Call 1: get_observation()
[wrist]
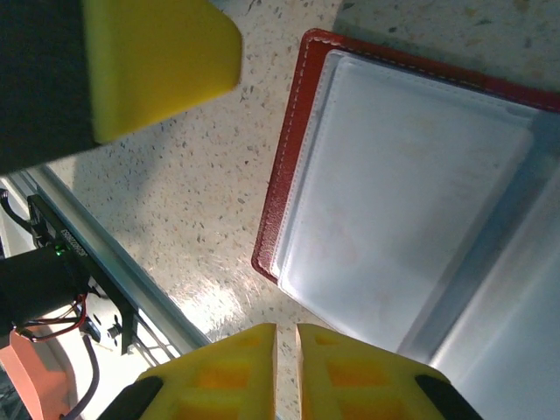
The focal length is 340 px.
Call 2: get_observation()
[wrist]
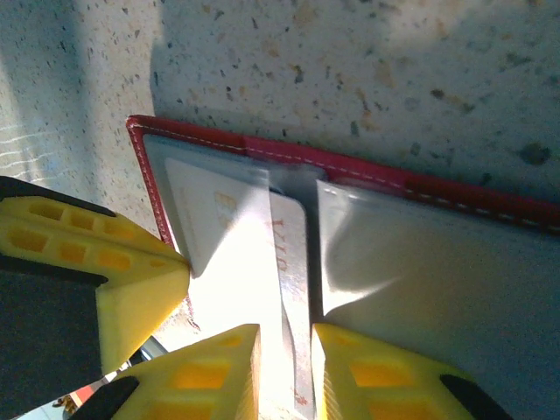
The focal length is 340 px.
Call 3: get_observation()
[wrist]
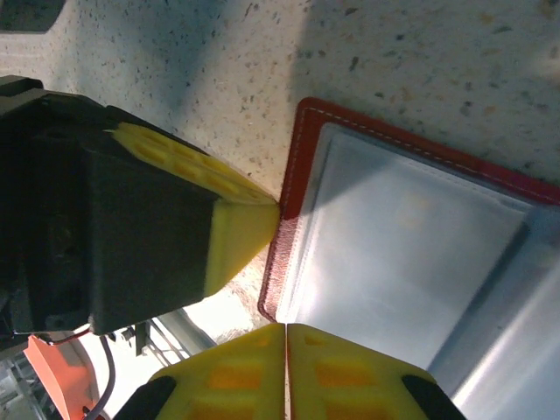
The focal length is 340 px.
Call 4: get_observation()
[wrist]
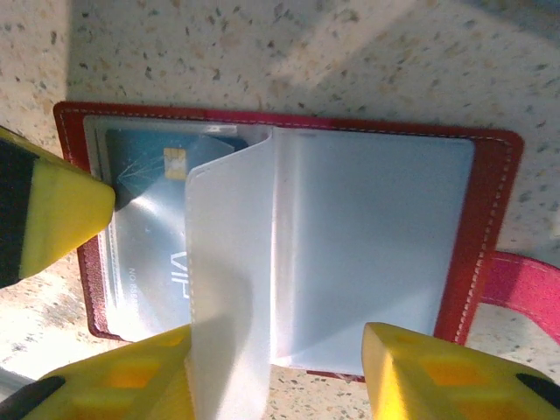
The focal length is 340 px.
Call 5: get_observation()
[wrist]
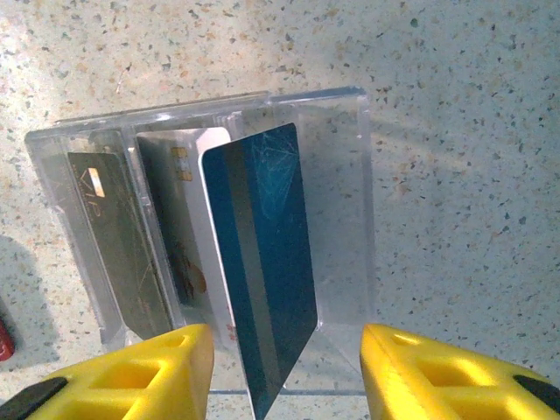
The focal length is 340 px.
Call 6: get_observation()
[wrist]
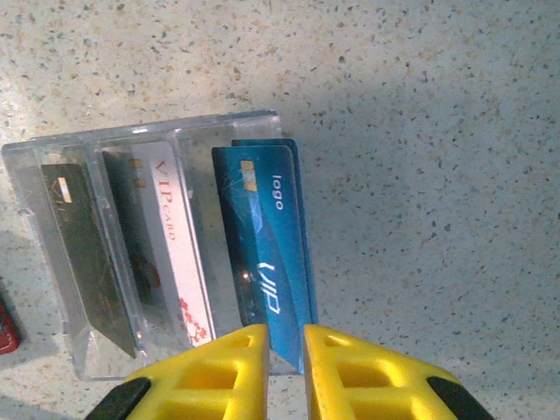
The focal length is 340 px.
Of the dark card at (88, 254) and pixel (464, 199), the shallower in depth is the dark card at (88, 254).
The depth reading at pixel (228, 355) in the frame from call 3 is 72 mm.
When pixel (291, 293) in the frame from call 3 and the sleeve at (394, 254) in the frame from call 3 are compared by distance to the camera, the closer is the sleeve at (394, 254) in the frame from call 3.
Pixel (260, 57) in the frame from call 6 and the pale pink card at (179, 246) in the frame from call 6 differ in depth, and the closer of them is the pale pink card at (179, 246) in the frame from call 6.
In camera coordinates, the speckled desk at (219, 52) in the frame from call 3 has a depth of 139 mm.
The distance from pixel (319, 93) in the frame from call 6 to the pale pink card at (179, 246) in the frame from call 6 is 101 mm.
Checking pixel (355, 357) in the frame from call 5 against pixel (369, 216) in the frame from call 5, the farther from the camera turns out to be pixel (355, 357) in the frame from call 5.
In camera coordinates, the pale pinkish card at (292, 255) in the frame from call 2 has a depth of 87 mm.
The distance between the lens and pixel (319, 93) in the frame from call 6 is 170 mm.
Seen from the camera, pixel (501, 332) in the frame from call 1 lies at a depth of 98 mm.
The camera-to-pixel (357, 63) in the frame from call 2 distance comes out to 64 mm.
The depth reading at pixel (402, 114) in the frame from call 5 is 150 mm.
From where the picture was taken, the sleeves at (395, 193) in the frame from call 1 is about 106 mm away.
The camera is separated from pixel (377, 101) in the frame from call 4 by 107 mm.
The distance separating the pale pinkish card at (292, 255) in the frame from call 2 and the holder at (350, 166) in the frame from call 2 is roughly 28 mm.
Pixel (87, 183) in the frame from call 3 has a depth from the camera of 83 mm.
